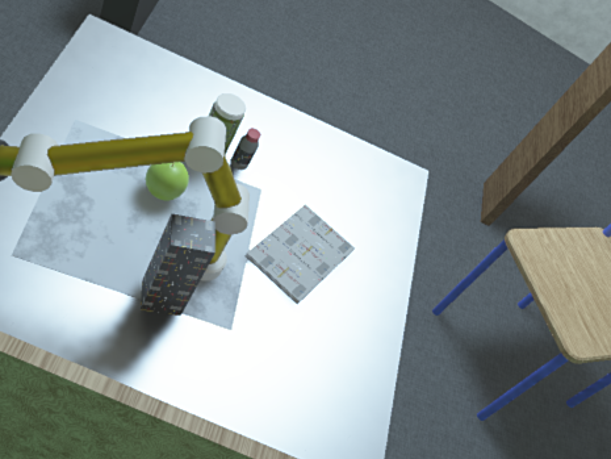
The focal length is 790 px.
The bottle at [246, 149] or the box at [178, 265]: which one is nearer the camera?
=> The box
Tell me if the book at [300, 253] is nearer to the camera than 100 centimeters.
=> Nope
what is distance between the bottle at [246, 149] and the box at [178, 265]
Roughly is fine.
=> About 42 centimeters
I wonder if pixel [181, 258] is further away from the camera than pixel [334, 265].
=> Nope
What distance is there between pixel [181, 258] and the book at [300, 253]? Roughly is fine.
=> About 37 centimeters
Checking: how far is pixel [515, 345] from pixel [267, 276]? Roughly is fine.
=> About 156 centimeters
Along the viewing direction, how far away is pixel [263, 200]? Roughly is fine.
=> About 163 centimeters
